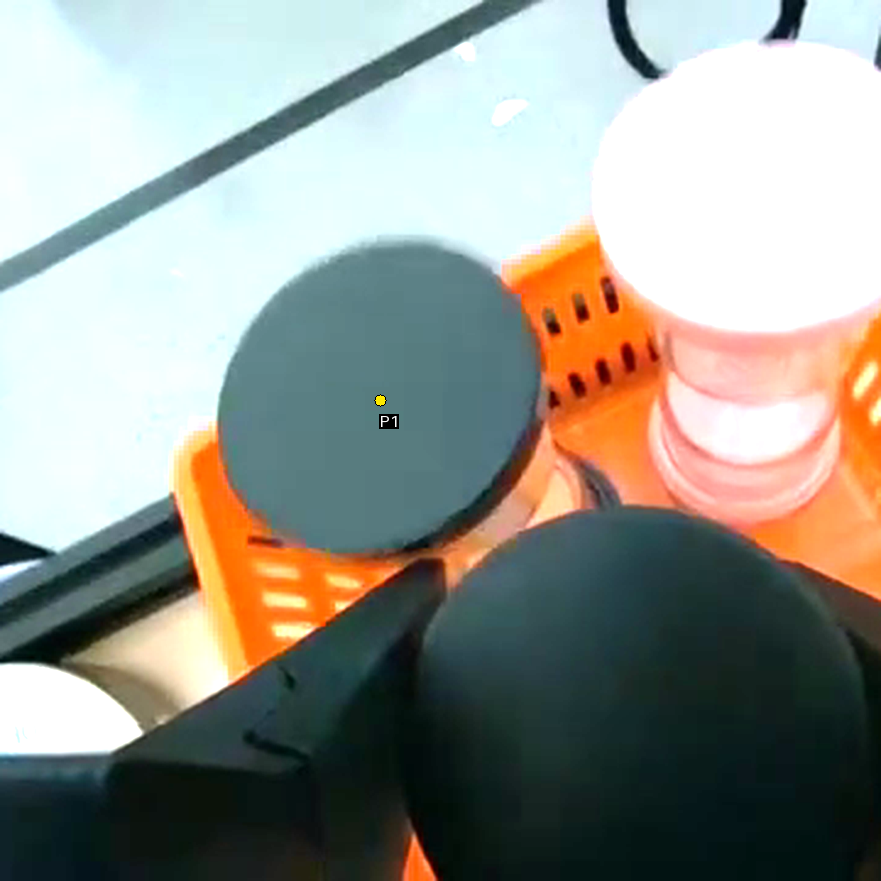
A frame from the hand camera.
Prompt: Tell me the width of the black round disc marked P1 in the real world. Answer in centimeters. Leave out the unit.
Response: 4.3

